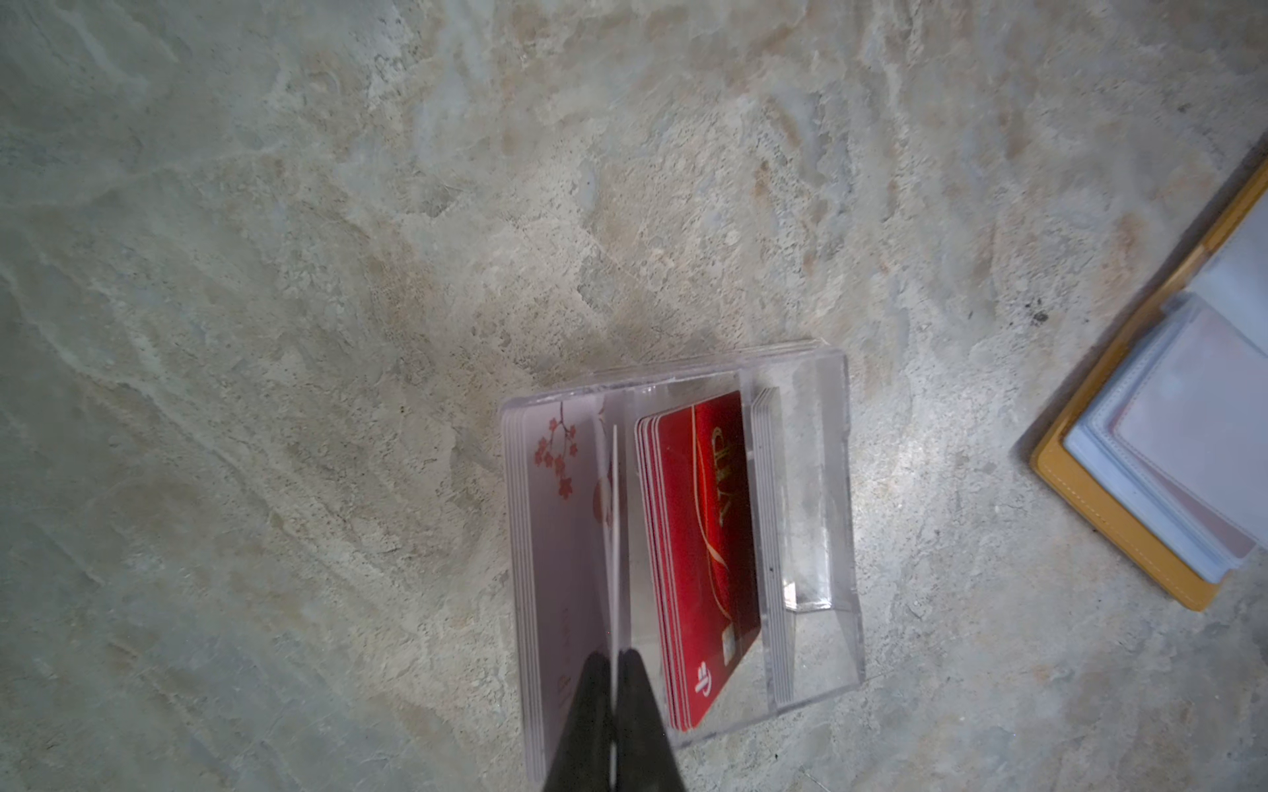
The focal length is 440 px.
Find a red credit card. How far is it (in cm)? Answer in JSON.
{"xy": [693, 463], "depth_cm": 12.8}
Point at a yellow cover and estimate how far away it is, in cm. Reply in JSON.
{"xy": [1054, 463], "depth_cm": 18.1}
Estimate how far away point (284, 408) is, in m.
0.171
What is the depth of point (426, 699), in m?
0.188
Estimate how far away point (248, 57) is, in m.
0.156
